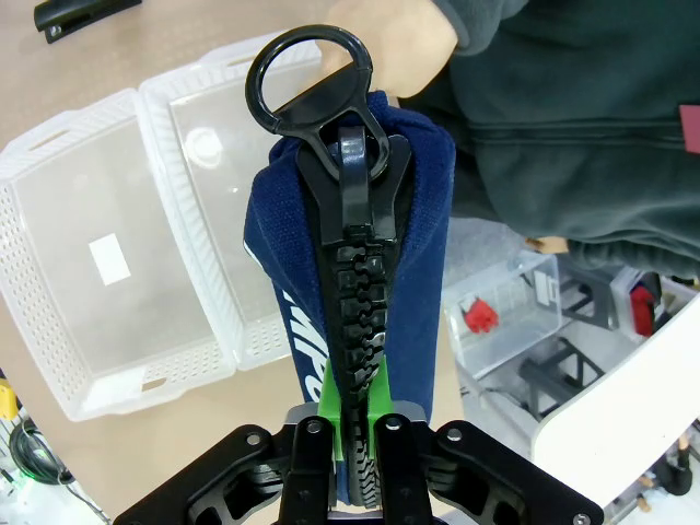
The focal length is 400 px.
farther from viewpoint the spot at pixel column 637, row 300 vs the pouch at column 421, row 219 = the spot at pixel column 637, row 300
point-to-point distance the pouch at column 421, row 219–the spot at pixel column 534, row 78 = 328 millimetres
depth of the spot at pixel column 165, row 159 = 315 millimetres
